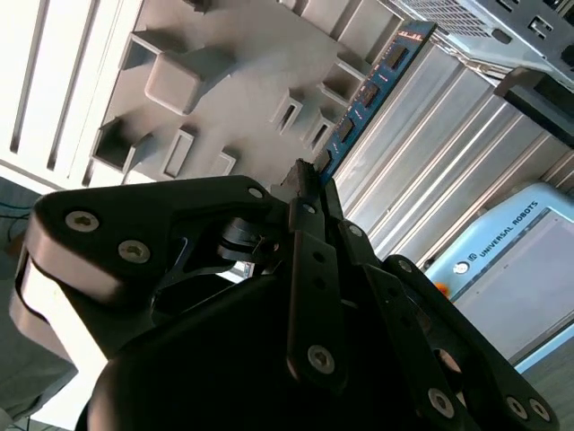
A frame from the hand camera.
I wonder if the tray at x=206, y=81 is further away from the camera than the blue board at x=367, y=94.
yes
How far does the spot at pixel x=285, y=131 lie from the point of view of this shot in m?
about 0.341 metres
What's nearer the camera in this picture, the spot at pixel x=95, y=303 or the spot at pixel x=421, y=141?
the spot at pixel x=95, y=303
Please report the distance between the lens and the spot at pixel x=139, y=171. (in m)
about 0.389 metres
How far away from the viewer does the spot at pixel x=101, y=39 sit in m?
about 0.326 metres
